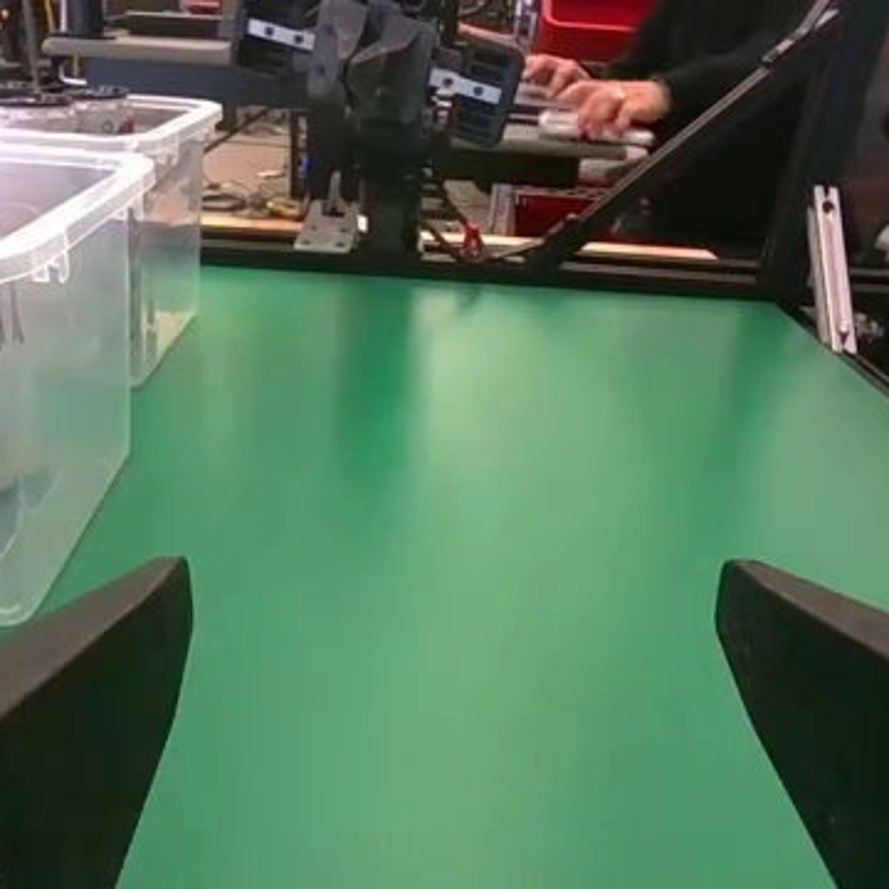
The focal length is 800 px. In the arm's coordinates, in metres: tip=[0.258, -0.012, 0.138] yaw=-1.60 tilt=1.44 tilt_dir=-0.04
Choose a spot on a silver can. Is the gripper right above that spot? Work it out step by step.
Silver can: pixel (43, 112)
Where the gripper would land: below the image
Error right in the image ≈ -0.200 m
Error up in the image ≈ 0.377 m
Image right, in the arm's axes = (cos(yaw), sin(yaw)) = (cos(-1.60), sin(-1.60)) = (-0.029, -1.000)
Image up, in the arm's axes = (-sin(yaw), cos(yaw)) = (1.000, -0.029)
Move = error right · image right + error up · image up = -0.200 · (-0.029, -1.000) + 0.377 · (1.000, -0.029) = (0.383, 0.189) m
Target = tip + move = (0.258, -0.012) + (0.383, 0.189) = (0.641, 0.177) m
Length of the move = √(0.383² + 0.189²) = 0.427 m
Lined up (within 0.02 m)? 0.427 ≥ 0.02, so no
